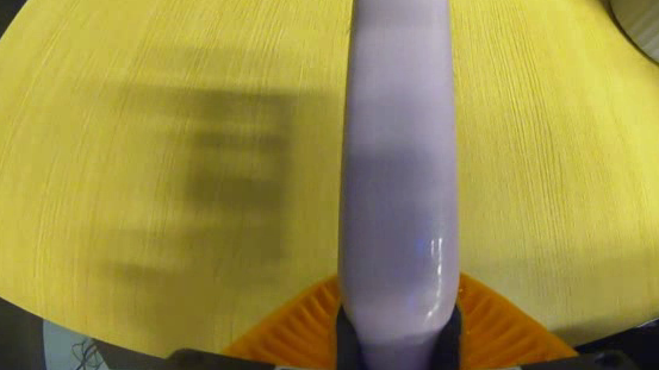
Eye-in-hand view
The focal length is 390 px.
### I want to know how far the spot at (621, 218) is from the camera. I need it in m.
0.30 m.

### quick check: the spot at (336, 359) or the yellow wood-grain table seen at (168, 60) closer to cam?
The spot at (336, 359).

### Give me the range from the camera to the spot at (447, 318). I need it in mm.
111 mm.

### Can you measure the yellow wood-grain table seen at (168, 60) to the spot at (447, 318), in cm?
31 cm.

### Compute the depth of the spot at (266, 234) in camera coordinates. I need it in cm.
27 cm.

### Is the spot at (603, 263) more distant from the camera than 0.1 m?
Yes.

